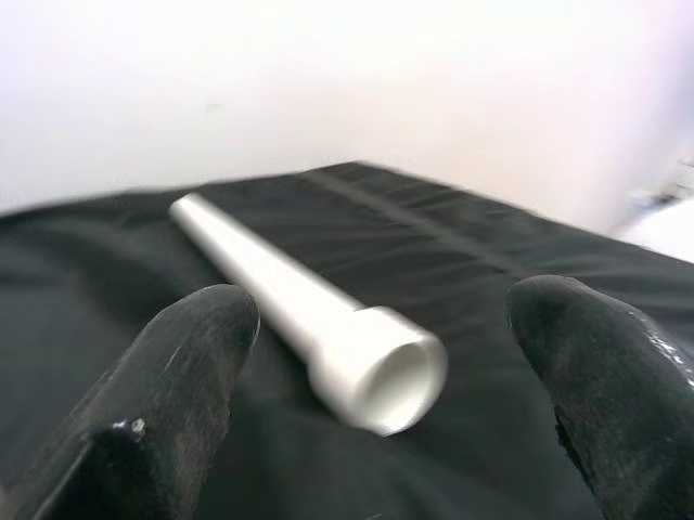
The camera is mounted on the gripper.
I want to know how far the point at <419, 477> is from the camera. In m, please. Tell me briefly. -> Close to 0.153 metres.
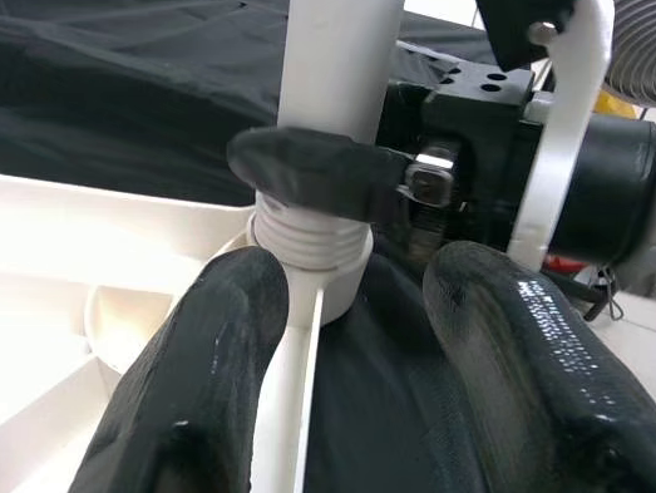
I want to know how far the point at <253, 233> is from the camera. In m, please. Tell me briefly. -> Close to 0.208 metres.
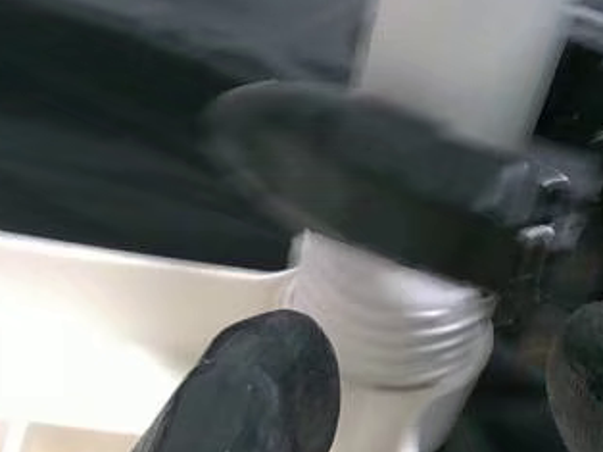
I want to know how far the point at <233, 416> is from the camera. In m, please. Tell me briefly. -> Close to 0.068 metres.
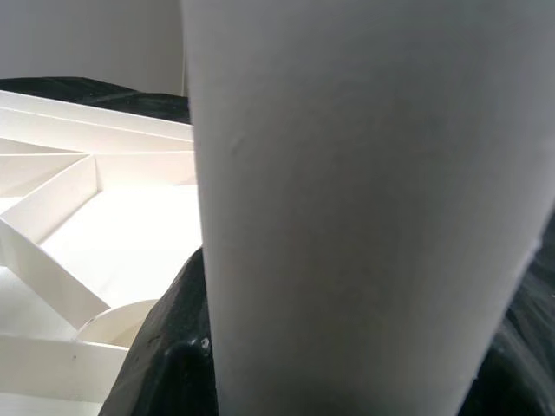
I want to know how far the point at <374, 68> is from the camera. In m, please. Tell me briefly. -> Close to 0.040 metres.
